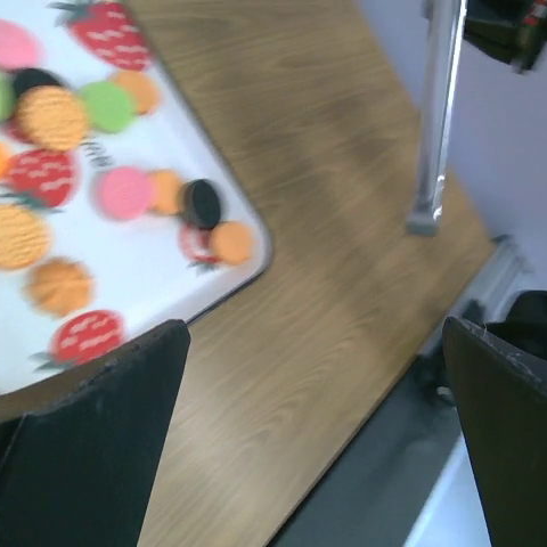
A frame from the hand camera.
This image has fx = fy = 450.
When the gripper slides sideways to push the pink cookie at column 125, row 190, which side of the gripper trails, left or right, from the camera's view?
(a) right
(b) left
(a) right

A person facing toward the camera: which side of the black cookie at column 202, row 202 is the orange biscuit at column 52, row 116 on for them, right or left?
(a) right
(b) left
(a) right

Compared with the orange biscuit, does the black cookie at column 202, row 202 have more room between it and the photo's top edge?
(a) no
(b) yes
(b) yes

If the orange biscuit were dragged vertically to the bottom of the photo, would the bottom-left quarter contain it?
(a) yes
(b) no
(a) yes

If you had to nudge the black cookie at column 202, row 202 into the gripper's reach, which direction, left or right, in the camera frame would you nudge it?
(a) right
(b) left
(a) right

